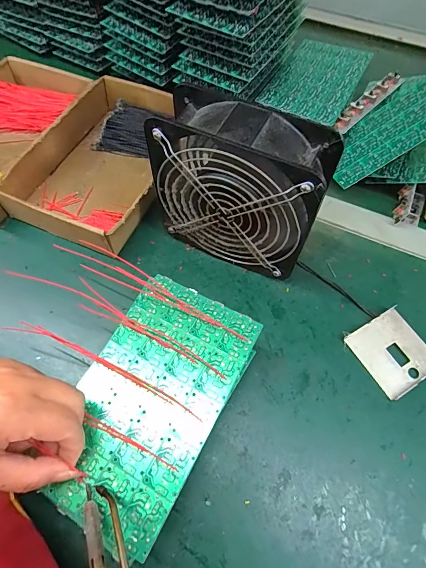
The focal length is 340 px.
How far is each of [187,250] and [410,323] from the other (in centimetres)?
24.5

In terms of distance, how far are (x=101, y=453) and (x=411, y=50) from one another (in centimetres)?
79.2

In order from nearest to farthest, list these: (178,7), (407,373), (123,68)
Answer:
(407,373) → (178,7) → (123,68)

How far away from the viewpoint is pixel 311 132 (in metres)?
0.27

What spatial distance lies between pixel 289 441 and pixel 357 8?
38.53 inches

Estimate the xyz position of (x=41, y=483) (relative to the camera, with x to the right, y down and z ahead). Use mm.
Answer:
(-104, 121, 208)

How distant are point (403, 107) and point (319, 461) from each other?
0.42m

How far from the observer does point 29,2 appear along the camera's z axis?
0.53m

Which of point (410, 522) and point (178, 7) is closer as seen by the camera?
point (410, 522)

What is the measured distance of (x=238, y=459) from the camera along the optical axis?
0.29 m

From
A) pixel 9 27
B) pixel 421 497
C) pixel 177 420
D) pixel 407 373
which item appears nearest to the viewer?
pixel 177 420

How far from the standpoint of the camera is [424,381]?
32.0cm

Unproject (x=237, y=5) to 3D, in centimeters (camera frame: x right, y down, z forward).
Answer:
(2.7, -30.7, 37.8)

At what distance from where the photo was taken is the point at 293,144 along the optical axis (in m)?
0.27

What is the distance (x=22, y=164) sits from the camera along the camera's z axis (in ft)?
1.28

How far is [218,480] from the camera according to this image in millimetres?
280

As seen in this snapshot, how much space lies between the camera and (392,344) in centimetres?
33.4

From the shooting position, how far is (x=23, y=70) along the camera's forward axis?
48.2 centimetres

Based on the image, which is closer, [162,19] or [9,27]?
[162,19]

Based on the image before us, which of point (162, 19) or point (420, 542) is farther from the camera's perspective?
point (162, 19)

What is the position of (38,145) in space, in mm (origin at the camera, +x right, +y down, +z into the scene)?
(-203, -162, 400)

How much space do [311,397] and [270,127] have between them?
234 millimetres

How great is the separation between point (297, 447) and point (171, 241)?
0.797ft
